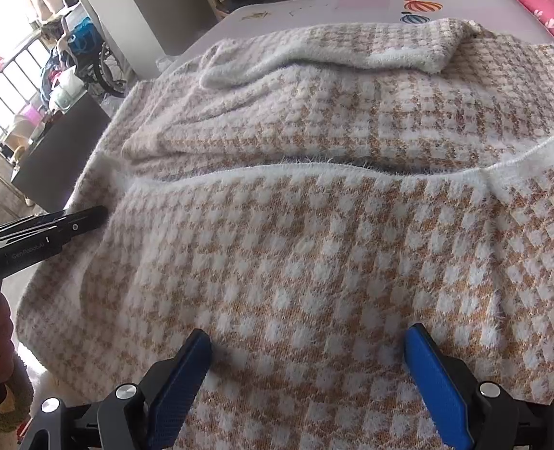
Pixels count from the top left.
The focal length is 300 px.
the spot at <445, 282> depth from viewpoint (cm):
11.1
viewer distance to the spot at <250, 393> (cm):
10.1
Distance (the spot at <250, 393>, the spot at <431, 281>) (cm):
8.8
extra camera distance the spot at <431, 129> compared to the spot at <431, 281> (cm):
3.2
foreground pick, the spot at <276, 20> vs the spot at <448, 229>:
spot at <448, 229>
